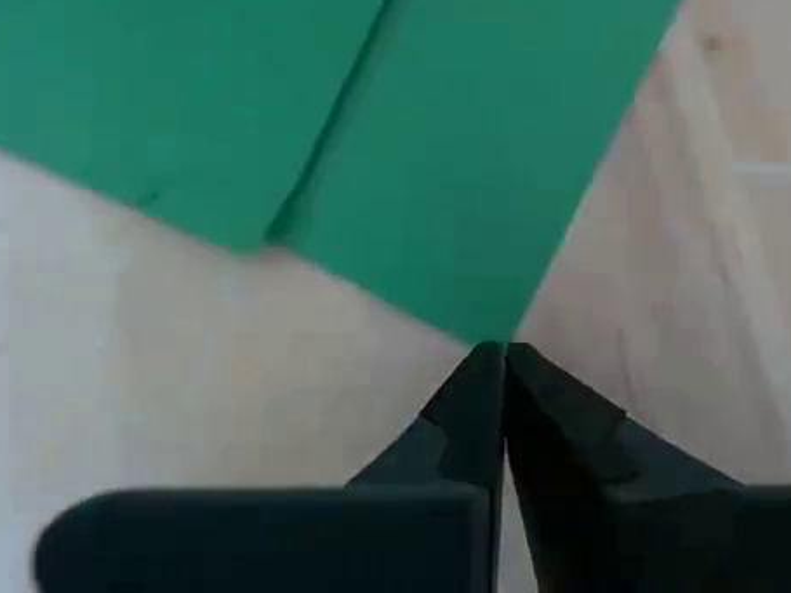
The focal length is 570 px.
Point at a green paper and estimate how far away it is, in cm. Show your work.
Pixel: (428, 213)
Opposite edges: (370, 51), (596, 164)
Size in pixels = √((596 - 370)² + (164 - 51)²) = 253 px
True size ≈ 5.3 cm
Distance from the camera = focal length × true size / size in pixels = 570 × 5.3 / 253 = 11.9 cm
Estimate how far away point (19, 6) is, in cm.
13.0
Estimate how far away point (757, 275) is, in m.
0.105
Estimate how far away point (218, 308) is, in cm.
11.6
